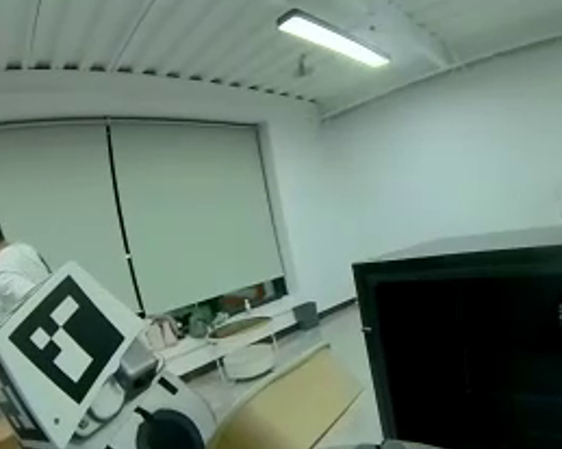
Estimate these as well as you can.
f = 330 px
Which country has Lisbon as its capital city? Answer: Portugal
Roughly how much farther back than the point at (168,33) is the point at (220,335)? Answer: I'd say 0.48 metres.
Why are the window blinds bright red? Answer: The window blinds are not bright red; they are a pale greyish green.
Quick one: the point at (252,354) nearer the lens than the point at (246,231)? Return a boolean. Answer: true
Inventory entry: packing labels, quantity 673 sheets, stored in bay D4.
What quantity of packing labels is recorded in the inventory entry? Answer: The recorded quantity of packing labels is 673 sheets.
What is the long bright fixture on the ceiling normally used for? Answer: Lighting the room
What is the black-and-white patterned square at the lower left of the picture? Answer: A fiducial marker
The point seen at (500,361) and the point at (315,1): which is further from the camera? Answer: Probably the point at (315,1).
